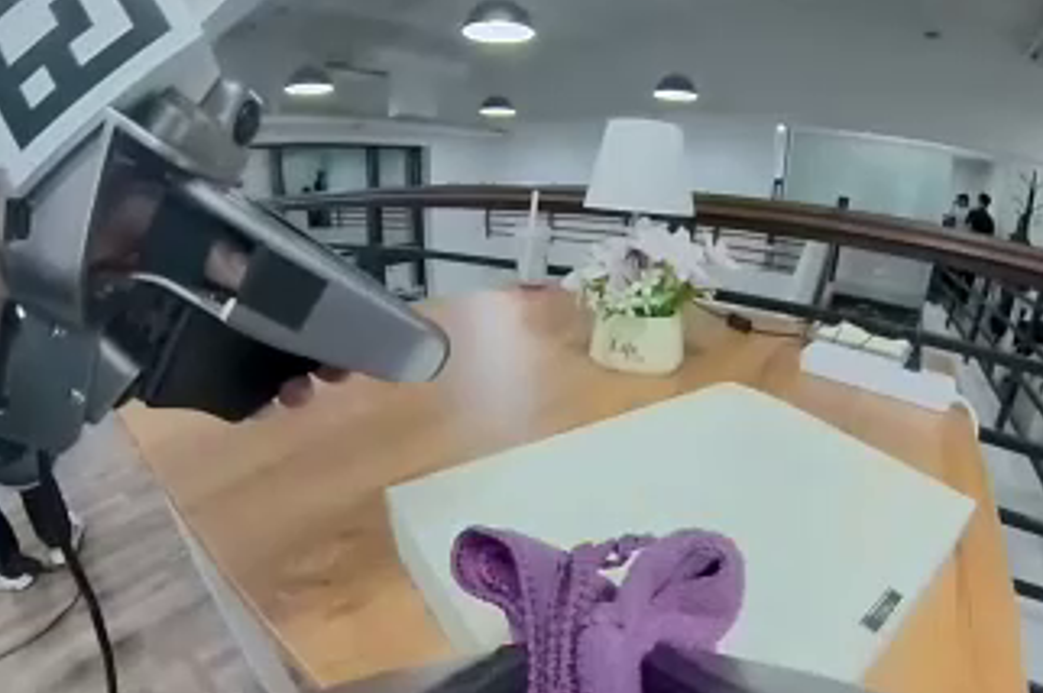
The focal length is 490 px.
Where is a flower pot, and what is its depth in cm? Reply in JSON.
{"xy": [633, 344], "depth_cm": 63.9}
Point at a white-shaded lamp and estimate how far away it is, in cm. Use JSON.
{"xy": [639, 173], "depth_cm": 87.3}
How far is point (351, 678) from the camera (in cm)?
23.5
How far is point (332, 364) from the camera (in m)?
0.156
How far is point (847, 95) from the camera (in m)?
4.520
